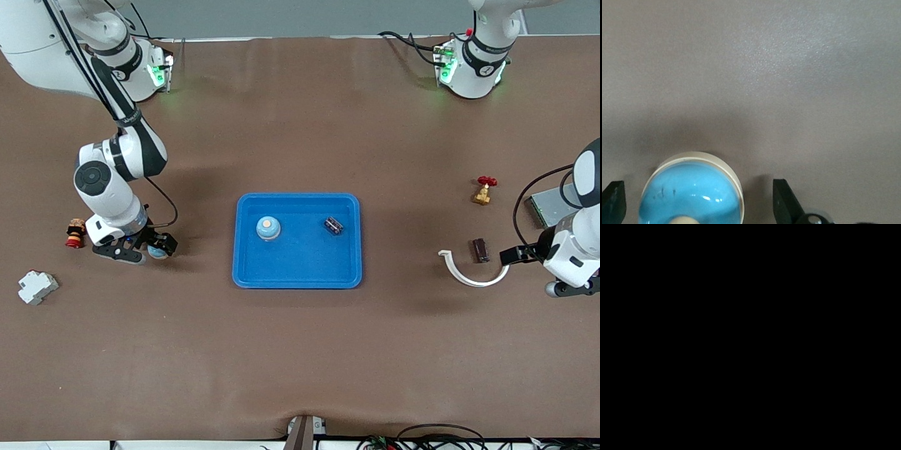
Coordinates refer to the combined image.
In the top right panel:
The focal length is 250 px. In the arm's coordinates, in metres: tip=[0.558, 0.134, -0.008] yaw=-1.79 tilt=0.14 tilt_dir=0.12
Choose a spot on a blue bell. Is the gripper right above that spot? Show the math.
Blue bell: at (691, 209)
Going straight down, the gripper lands at: (698, 184)
Gap right in the image ≈ 0.000 m
Gap up in the image ≈ 0.000 m
Image right, in the arm's axes = (cos(yaw), sin(yaw)) = (cos(-1.79), sin(-1.79)) = (-0.217, -0.976)
Image up, in the arm's axes = (-sin(yaw), cos(yaw)) = (0.976, -0.217)
Move = gap right × image right + gap up × image up = 0.000 × (-0.217, -0.976) + 0.000 × (0.976, -0.217) = (0.000, 0.000) m
Target = tip + move = (0.558, 0.134) + (0.000, 0.000) = (0.558, 0.134) m
Distance to move = √(0.000² + 0.000²) = 0.000 m
Lined up (within 0.02 m)? 0.000 < 0.02, so yes
